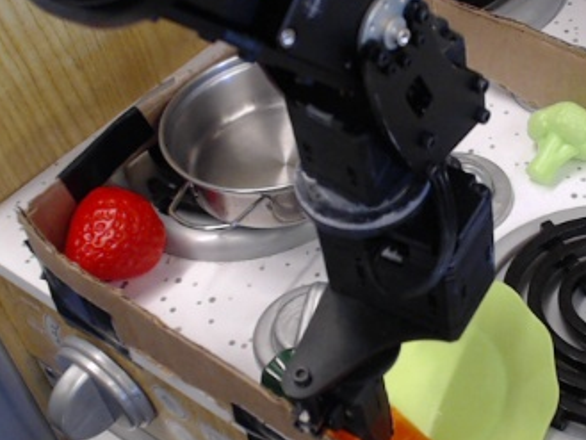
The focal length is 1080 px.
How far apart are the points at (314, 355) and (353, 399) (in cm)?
1.9
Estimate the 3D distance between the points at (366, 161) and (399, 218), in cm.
2.4
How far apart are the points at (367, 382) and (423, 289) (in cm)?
4.4
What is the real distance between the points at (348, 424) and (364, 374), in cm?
1.7
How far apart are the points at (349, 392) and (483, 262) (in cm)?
5.8
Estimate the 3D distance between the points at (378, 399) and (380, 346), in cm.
2.5
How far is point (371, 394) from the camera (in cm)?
33.6
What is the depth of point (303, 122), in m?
0.290
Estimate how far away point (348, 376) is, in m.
0.337
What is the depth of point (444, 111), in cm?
28.9
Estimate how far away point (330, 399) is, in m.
0.334
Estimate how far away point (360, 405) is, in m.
0.332
